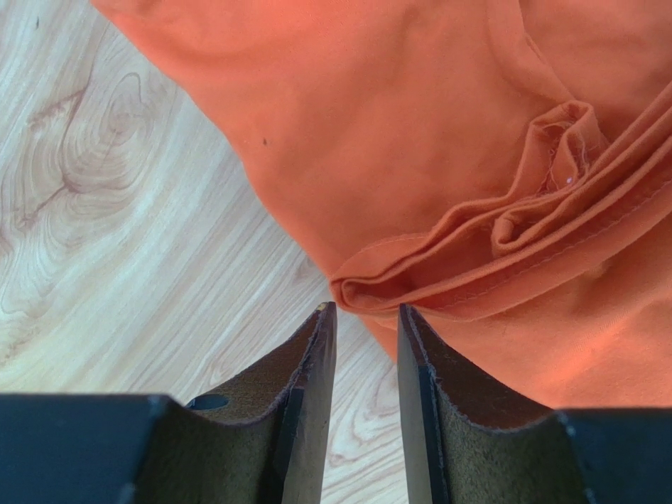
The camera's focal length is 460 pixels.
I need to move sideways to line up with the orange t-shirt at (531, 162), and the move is 6.0 cm to the right.
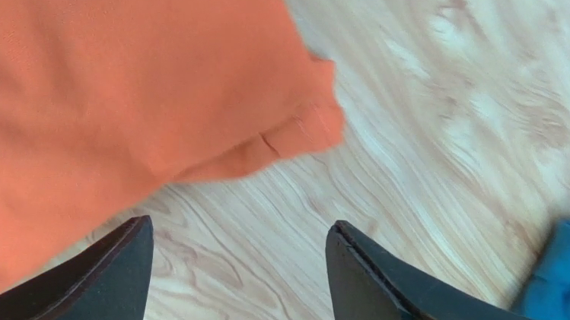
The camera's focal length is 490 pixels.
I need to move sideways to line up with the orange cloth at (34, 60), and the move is 7.6 cm to the left.
